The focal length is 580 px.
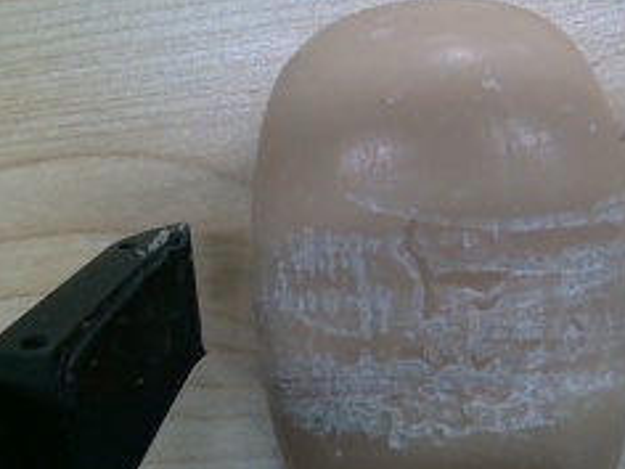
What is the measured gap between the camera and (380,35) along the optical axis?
72mm

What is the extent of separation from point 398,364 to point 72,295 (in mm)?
42

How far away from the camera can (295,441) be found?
3.44 inches

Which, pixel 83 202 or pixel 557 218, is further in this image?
pixel 83 202

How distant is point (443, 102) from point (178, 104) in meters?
0.053

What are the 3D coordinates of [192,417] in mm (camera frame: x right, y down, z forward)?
(-23, 36, 116)

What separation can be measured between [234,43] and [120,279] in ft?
0.161

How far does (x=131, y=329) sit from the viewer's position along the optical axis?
7.6 centimetres

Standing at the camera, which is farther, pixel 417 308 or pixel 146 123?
pixel 146 123

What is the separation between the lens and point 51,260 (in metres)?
0.117

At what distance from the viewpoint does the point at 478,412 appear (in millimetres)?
77

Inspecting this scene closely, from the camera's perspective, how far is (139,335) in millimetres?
78

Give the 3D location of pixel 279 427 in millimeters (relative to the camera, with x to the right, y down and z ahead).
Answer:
(-5, 30, 90)

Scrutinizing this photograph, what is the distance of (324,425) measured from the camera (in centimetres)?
8.4

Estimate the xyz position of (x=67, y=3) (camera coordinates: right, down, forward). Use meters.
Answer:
(-0.043, -0.041, 0.109)

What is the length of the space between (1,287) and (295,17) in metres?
0.077

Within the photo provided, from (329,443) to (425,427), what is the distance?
0.014 m

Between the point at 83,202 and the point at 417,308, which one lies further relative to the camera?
the point at 83,202

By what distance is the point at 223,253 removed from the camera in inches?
4.34

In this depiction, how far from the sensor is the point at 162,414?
0.085 meters
